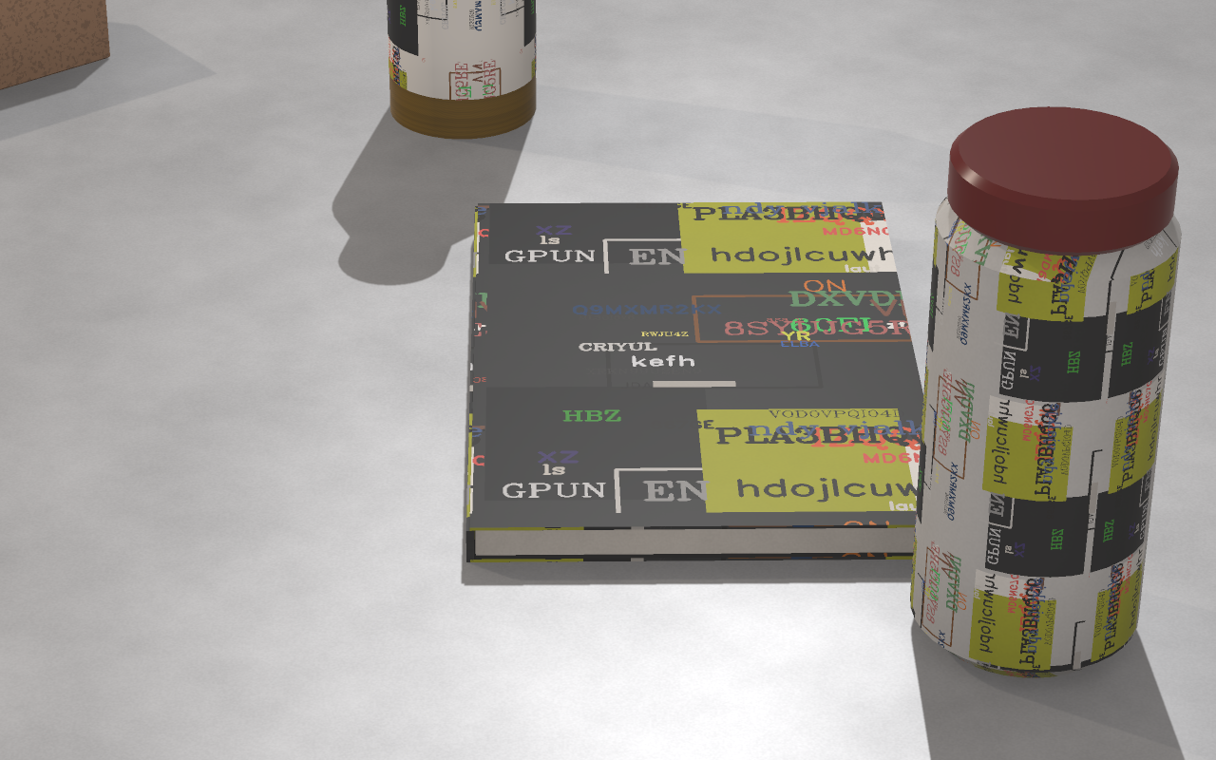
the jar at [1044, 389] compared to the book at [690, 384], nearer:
The jar
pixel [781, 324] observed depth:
95.6cm
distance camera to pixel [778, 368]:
93.3cm
